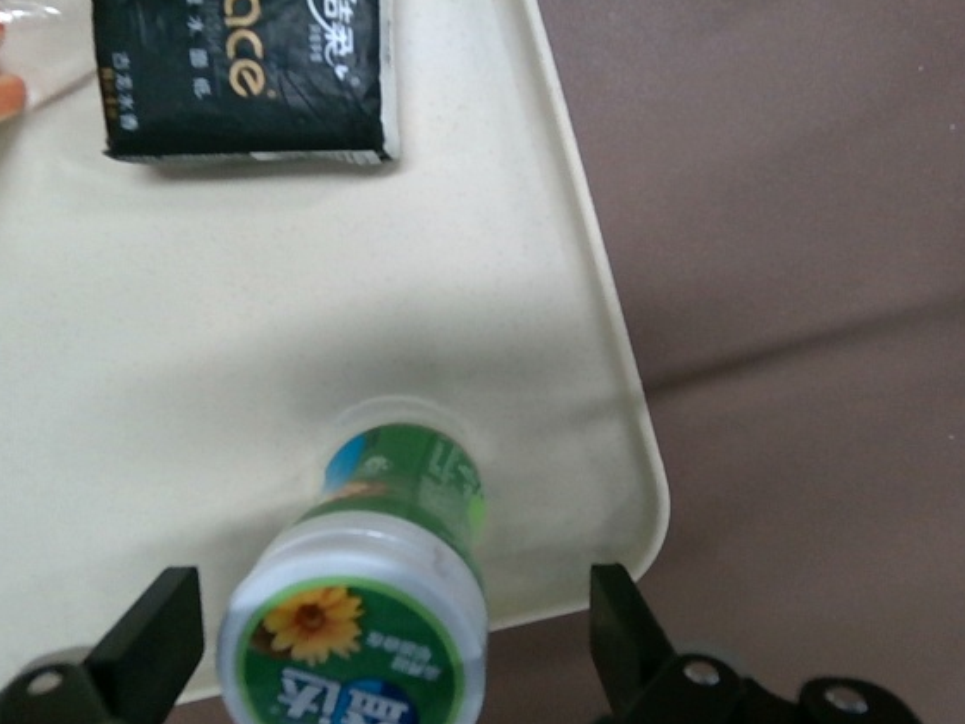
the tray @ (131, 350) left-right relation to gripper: left
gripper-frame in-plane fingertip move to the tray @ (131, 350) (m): left: 0.09, up: 0.04
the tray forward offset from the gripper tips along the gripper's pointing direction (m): 0.06
